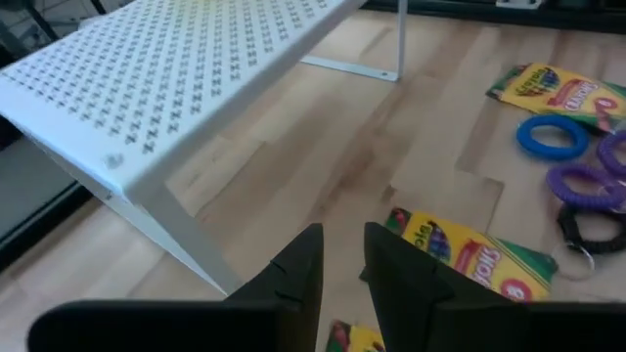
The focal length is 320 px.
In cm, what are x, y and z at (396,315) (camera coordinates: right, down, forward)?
(2.0, 3.3, 7.6)

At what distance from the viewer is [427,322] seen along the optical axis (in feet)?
0.20

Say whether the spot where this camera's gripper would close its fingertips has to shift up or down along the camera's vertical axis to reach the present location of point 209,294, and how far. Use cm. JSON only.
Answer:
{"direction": "down", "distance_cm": 7.1}

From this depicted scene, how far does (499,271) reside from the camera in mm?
210

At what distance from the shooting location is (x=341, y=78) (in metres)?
0.41

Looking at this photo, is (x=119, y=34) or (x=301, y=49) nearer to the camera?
(x=301, y=49)

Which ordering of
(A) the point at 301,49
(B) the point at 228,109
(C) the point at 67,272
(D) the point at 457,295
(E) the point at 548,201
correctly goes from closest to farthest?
(D) the point at 457,295 → (B) the point at 228,109 → (A) the point at 301,49 → (E) the point at 548,201 → (C) the point at 67,272

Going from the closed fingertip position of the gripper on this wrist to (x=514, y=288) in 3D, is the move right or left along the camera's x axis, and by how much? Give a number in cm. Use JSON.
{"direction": "right", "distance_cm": 11.7}

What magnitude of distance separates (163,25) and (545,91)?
0.36 metres

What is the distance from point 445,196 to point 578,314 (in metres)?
0.25

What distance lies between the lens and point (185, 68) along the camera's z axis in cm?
20.0

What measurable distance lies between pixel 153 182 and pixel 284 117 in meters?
0.24

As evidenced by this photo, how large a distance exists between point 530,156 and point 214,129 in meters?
0.27

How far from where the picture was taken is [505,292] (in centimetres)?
20.1

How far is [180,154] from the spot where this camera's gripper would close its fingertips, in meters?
0.09

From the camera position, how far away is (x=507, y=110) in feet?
1.05

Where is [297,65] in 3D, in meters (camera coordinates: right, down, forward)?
(-0.025, -0.160, 0.444)

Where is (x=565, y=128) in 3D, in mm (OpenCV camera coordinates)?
(226, -46, 283)

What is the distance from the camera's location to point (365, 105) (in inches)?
14.32

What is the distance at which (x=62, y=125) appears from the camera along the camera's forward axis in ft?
0.59

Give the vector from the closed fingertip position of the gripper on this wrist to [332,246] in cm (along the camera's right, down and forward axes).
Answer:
(0.3, 3.6, 14.6)

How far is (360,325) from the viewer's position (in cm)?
21.3

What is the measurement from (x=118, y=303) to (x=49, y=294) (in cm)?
32.4

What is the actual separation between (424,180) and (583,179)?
125 mm

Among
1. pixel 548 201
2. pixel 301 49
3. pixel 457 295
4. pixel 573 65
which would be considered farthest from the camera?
pixel 573 65

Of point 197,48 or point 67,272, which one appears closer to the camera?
point 197,48

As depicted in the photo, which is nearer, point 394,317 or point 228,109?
point 394,317
